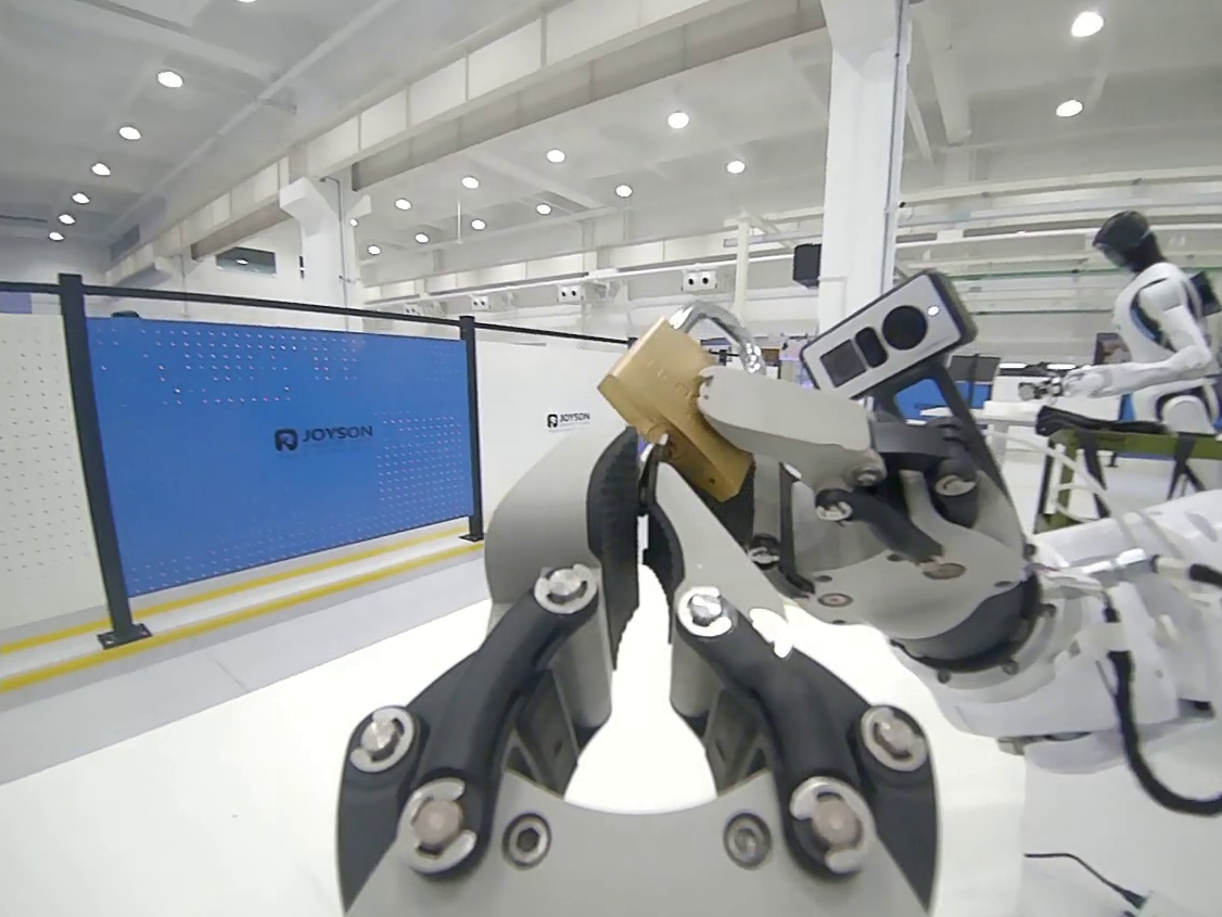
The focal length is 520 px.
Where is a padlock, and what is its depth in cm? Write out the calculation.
Location: (676, 408)
Edges: (628, 352), (752, 465)
Size in the image = sqrt((752 - 628)^2 + (465 - 352)^2) = 168 px
Real size: about 4.5 cm
Depth = focal length * real size / size in the image = 520 * 4.5 / 168 = 13.9 cm
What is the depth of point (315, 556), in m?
2.094
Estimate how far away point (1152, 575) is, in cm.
19.5
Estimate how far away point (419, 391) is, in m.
2.393
